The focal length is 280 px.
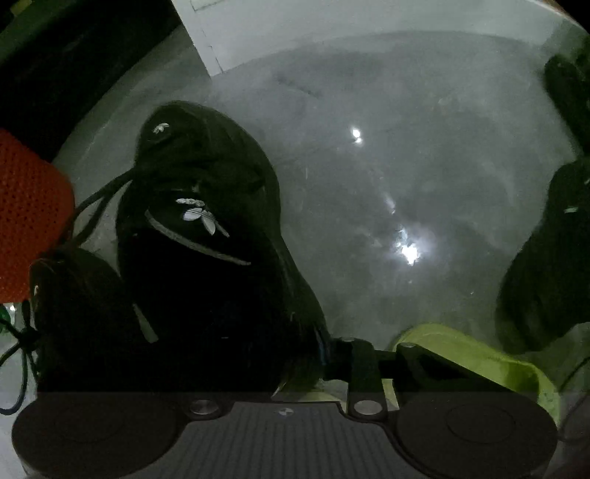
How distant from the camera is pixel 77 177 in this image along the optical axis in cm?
29.5

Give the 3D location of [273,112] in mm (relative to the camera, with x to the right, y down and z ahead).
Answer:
(-12, -165, 268)

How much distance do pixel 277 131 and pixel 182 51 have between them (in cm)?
24.5

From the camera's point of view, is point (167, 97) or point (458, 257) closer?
point (458, 257)

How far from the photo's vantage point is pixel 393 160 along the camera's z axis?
0.25m

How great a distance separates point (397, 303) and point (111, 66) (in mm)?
508

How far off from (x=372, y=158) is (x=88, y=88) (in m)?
0.43

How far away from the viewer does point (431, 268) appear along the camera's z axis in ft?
0.75

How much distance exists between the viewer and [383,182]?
0.24m

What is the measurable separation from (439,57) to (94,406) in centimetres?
47.2

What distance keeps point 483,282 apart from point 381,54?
303mm

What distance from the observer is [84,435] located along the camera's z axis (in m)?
0.04

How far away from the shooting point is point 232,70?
0.943ft

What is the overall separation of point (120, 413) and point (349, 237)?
22.0 cm

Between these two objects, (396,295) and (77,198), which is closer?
(396,295)

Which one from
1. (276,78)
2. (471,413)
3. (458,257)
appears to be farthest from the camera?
(276,78)

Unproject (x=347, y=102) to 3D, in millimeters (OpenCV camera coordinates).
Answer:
(68, -178, 261)

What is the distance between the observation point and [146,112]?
0.29 meters

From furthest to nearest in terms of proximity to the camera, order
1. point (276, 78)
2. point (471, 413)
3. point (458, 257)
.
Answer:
point (276, 78) → point (458, 257) → point (471, 413)

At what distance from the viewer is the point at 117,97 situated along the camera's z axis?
1.020ft

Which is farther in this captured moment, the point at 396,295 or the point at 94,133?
the point at 94,133

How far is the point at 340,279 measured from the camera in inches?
9.31

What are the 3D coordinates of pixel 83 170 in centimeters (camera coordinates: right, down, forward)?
(-27.9, -13.2, 29.5)
